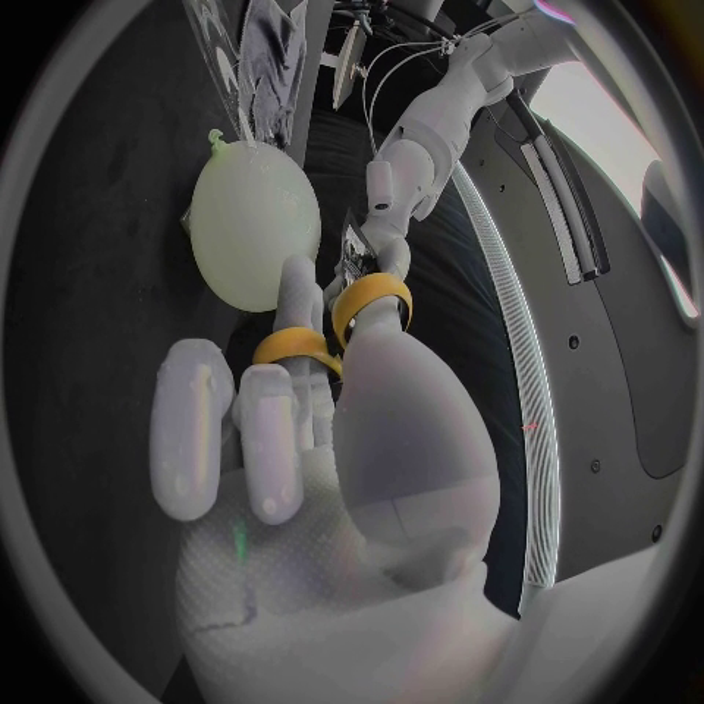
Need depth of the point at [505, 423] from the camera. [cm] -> 102.7 centimeters
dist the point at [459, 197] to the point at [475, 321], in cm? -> 161.5 centimeters
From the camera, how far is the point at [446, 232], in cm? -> 143.5 centimeters
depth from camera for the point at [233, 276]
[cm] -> 17.1 centimeters
